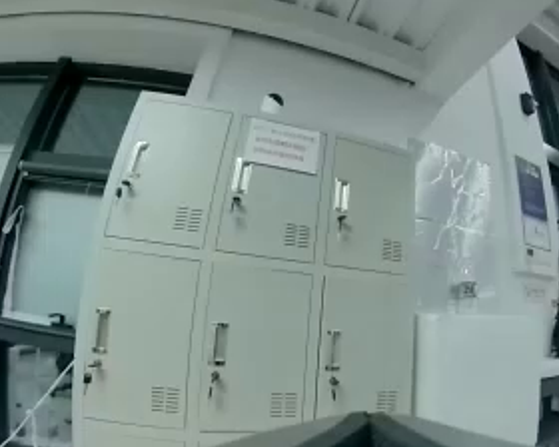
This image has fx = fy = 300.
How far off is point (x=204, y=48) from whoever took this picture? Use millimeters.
1633 millimeters, roughly.
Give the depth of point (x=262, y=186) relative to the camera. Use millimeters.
Depth: 866 millimeters.
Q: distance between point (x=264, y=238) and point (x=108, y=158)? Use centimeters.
Best guess: 120.0 centimeters.
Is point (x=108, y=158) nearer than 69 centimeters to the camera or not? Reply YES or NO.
NO
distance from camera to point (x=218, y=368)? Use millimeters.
Estimated at 705 millimeters.
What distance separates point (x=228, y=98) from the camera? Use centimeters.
About 148.9 centimeters from the camera.
